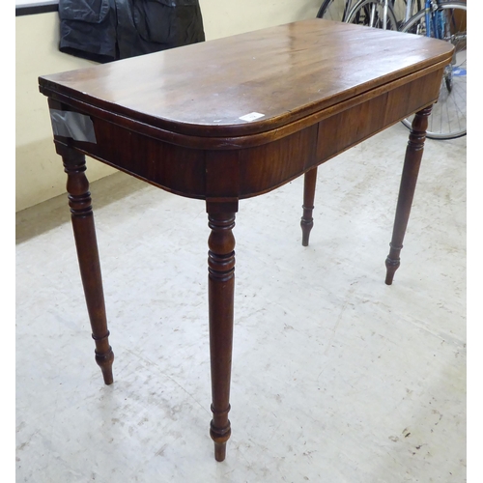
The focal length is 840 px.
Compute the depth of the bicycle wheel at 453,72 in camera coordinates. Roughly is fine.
4.3 metres
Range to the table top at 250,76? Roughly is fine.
1.9 metres
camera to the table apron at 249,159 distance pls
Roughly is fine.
1.7 metres
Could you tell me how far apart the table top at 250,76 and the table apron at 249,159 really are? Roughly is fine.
0.3 metres
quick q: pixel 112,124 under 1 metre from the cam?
No
